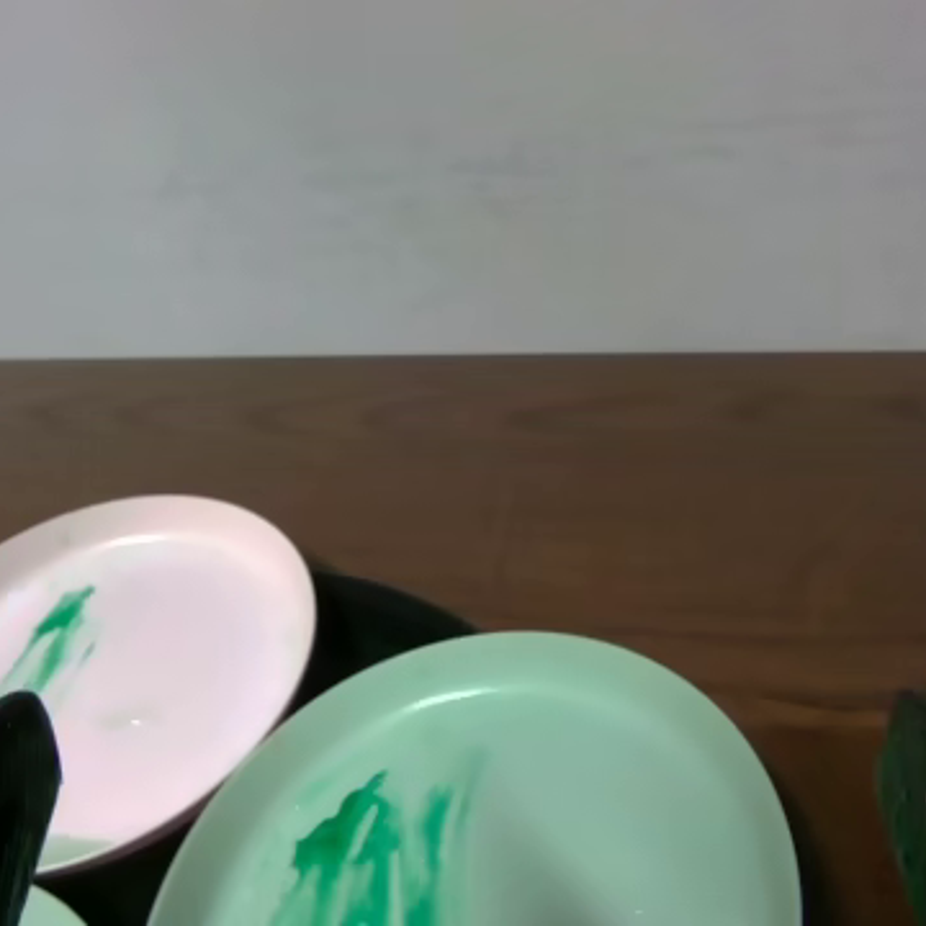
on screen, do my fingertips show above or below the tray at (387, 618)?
Below
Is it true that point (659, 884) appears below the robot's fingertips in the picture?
Yes
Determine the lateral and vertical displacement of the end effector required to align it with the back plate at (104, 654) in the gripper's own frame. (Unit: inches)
Left by 5.9in; down by 5.9in
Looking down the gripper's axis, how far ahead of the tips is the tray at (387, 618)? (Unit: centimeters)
24.6cm
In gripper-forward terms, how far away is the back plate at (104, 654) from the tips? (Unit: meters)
0.213m
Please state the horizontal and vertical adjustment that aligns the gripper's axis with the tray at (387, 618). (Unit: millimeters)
Left by 32mm; down by 154mm
